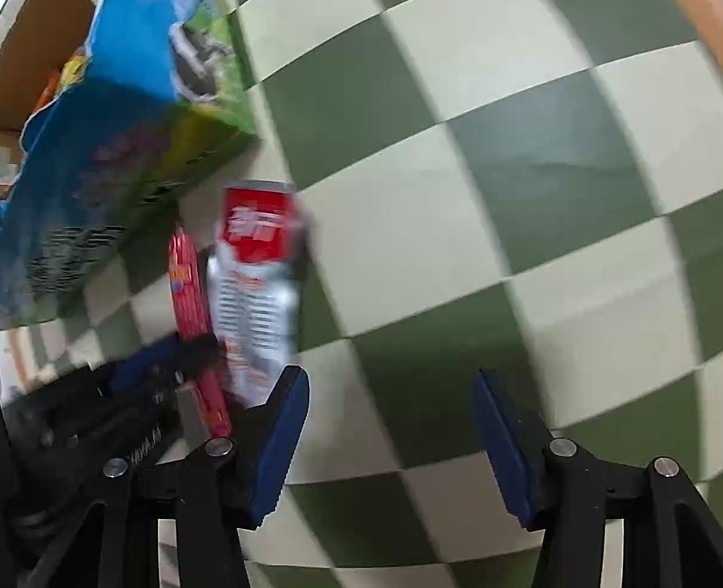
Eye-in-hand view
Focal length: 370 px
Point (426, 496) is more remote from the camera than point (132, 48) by 2.9 inches.
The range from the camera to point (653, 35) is 4.2 inches.
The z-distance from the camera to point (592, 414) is 5.7 inches.
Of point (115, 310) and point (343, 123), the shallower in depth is point (343, 123).
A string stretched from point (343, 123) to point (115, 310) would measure 9.3 inches.
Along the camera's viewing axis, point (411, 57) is 6.1 inches out.
